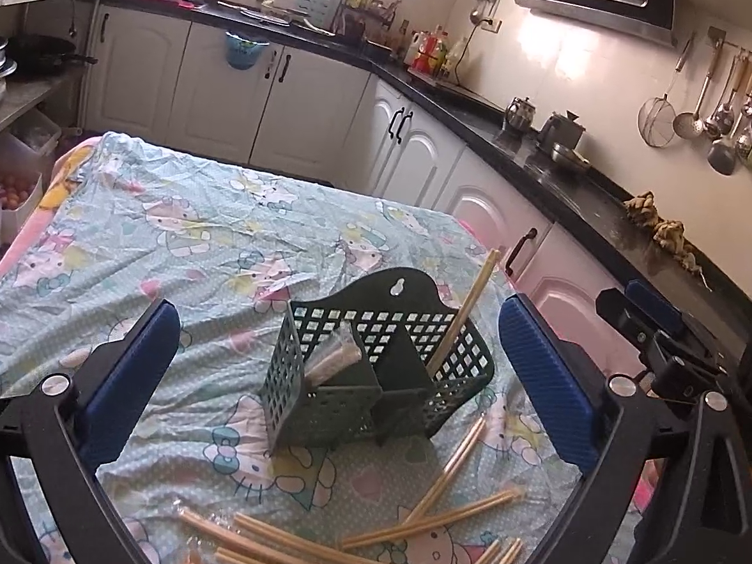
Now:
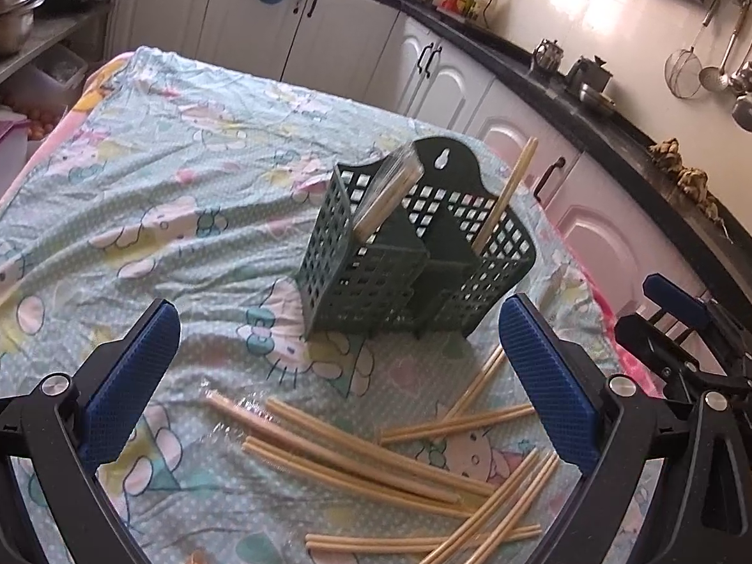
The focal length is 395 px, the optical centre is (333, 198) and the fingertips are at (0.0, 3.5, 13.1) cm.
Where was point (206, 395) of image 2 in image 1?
[178, 511]
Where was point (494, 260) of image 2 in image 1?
[449, 380]
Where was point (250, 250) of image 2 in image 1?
[214, 367]
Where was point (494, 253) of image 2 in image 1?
[449, 373]
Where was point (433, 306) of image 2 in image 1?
[392, 420]
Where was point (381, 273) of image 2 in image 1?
[336, 405]
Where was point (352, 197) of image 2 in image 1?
[303, 340]
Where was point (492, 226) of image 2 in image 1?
[450, 342]
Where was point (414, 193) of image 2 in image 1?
[370, 318]
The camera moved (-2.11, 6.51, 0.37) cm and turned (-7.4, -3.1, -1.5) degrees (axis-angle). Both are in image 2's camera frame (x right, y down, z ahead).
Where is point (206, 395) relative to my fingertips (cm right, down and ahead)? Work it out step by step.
In image 1: (178, 511)
Lens distortion: too large to triangulate
Depth ≈ 23.4 cm
Right of the camera ≈ -8.6 cm
Down from the camera ≈ 13.4 cm
From the fingertips = (right, down, depth) - fingertips = (-8.6, 13.4, 23.4) - (0.0, 3.5, 13.1) = (-8.6, 9.9, 10.3) cm
Between the fingers? no
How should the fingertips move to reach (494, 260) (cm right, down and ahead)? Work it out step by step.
In image 1: (449, 380)
Lens distortion: too large to triangulate
Depth ≈ 29.6 cm
Right of the camera ≈ 13.0 cm
Down from the camera ≈ 5.0 cm
From the fingertips = (right, down, depth) - fingertips = (13.0, 5.0, 29.6) - (0.0, 3.5, 13.1) = (13.0, 1.5, 16.5) cm
Between the fingers? no
